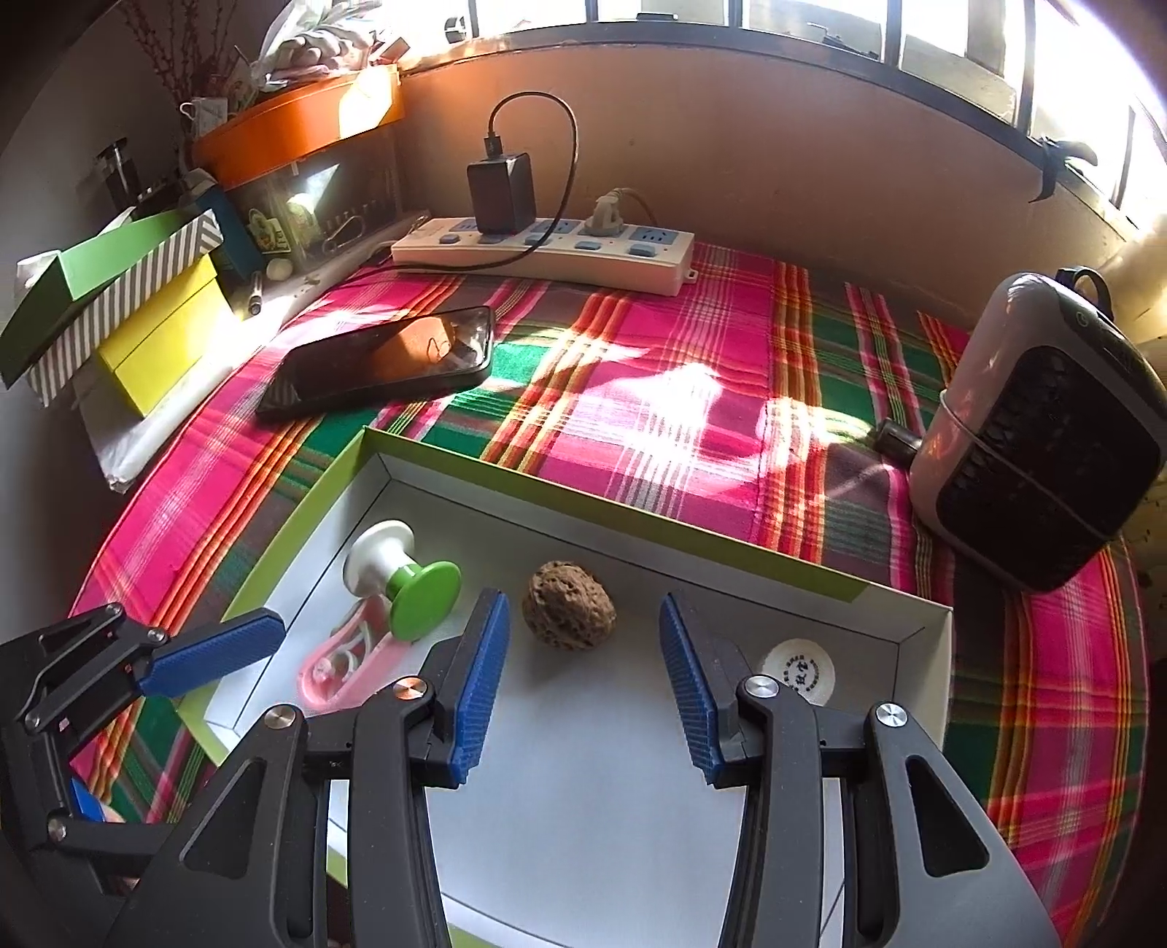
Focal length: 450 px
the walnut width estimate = 29 mm.
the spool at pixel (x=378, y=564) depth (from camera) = 145 mm.
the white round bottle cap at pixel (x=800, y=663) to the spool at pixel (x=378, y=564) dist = 146 mm.
